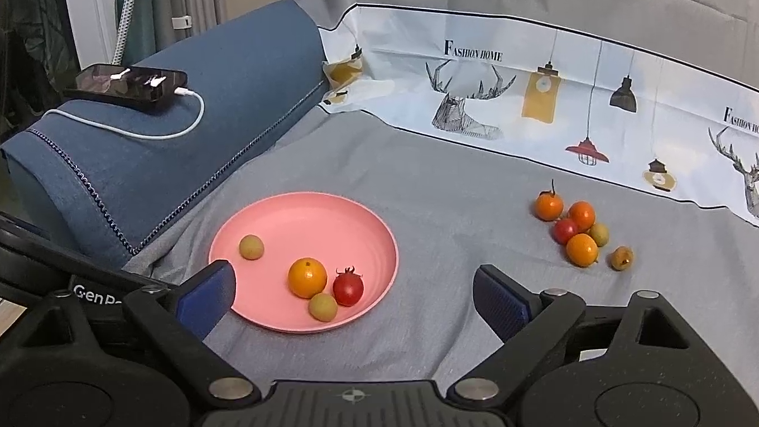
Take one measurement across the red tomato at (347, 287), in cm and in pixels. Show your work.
Physical span: about 3.5 cm
Opposite edges: (338, 273), (357, 302)
Span in pixels = sqrt((357 - 338)^2 + (302 - 273)^2) = 35 px
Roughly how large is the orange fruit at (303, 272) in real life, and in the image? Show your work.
Physical span: about 3.8 cm
Opposite edges: (296, 260), (316, 294)
Span in pixels = sqrt((316 - 296)^2 + (294 - 260)^2) = 39 px
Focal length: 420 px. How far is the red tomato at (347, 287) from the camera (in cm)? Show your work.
Distance from the camera = focal length * physical span / span in pixels = 420 * 3.5 / 35 = 42.0 cm
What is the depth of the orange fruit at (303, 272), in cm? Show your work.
Distance from the camera = focal length * physical span / span in pixels = 420 * 3.8 / 39 = 40.9 cm
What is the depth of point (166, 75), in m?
0.459
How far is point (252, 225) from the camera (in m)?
0.479
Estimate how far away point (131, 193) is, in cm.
38.8
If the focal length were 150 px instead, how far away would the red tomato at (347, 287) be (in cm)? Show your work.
Distance from the camera = focal length * physical span / span in pixels = 150 * 3.5 / 35 = 15.0 cm
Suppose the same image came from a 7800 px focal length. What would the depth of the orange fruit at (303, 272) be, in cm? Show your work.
Distance from the camera = focal length * physical span / span in pixels = 7800 * 3.8 / 39 = 760.0 cm
